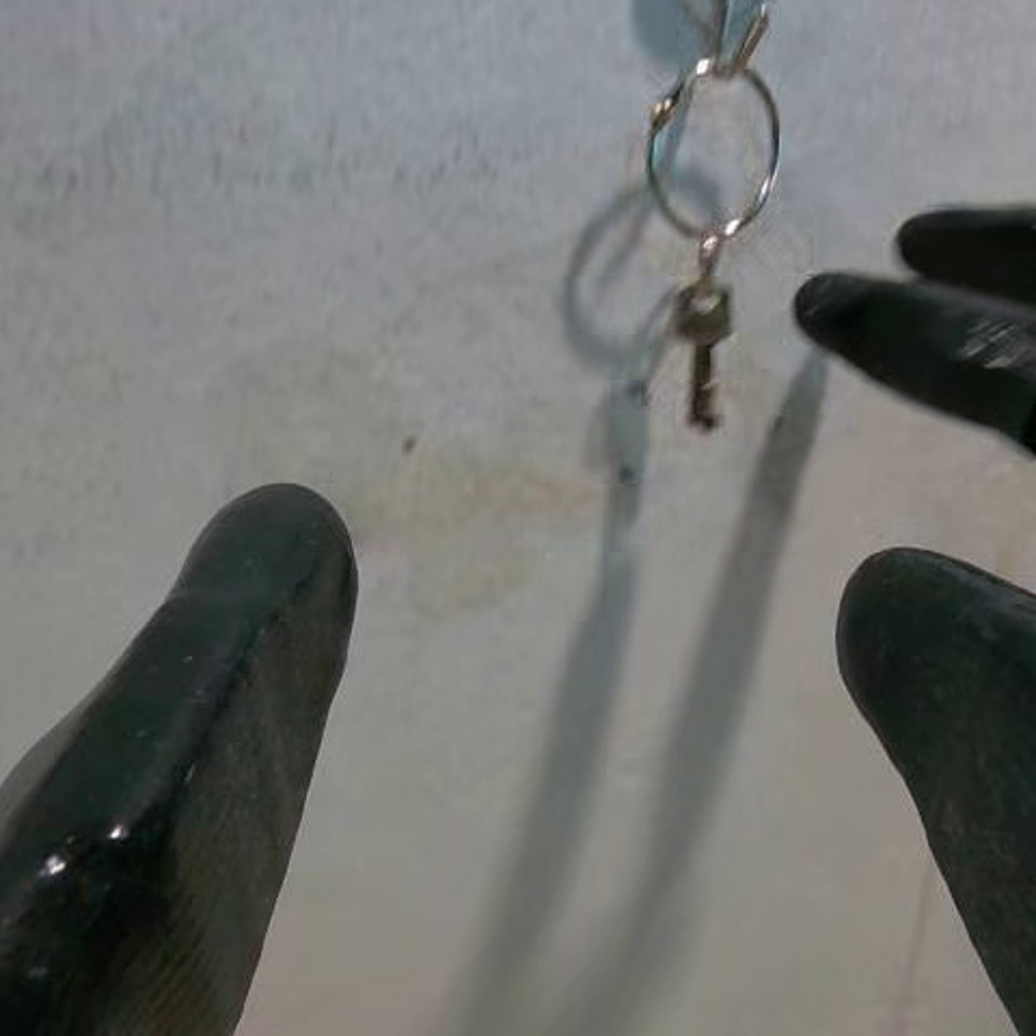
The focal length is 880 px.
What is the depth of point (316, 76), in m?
0.18
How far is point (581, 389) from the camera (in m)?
0.23
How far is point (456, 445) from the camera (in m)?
0.23
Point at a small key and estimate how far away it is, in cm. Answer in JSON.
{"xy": [702, 303], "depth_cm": 23.7}
